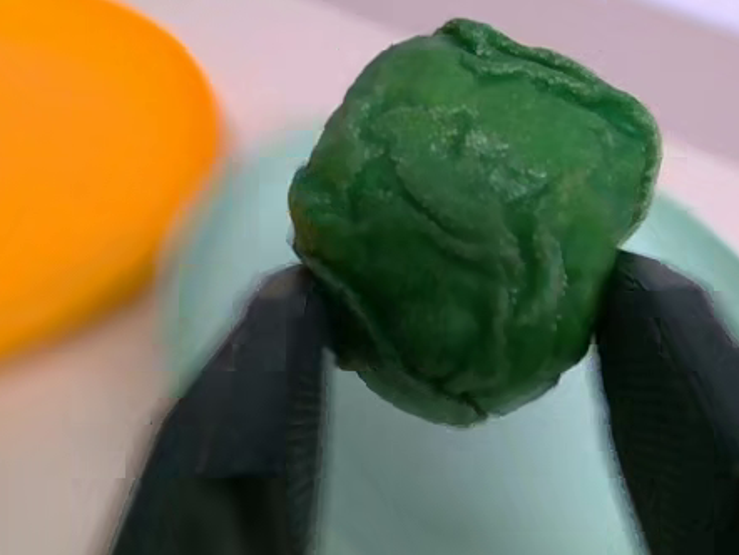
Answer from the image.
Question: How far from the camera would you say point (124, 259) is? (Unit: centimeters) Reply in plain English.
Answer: Point (124, 259) sits about 18.5 cm away.

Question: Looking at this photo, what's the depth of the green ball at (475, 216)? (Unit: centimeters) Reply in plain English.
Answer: 7.8 cm from the camera.

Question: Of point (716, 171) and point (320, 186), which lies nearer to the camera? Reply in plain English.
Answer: Point (320, 186).

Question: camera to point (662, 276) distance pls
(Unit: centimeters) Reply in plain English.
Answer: It's roughly 8.2 cm from the lens.

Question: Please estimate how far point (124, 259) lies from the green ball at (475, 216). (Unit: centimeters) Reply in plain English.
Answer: Close to 13.4 cm.

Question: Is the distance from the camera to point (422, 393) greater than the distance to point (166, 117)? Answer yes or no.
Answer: No.

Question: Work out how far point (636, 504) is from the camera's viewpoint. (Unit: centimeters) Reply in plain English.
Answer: Roughly 7.9 cm from the viewpoint.

